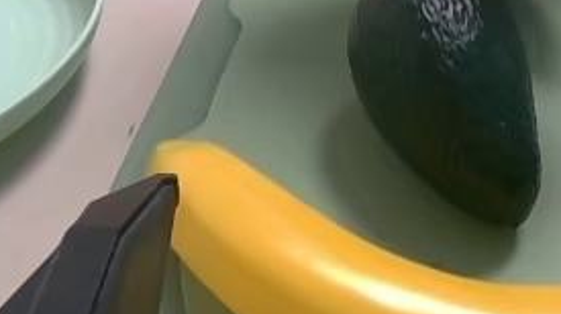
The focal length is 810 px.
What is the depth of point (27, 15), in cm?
33.6
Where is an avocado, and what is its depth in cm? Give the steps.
Position in the image: (433, 47)
Edges: (367, 115), (530, 79)
Size in the image = √((530 - 367)² + (115 - 79)²) = 167 px
True size ≈ 5.3 cm
Distance = focal length · true size / size in the image = 810 · 5.3 / 167 = 25.7 cm
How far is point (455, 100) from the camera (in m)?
0.24
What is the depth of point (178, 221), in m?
0.23
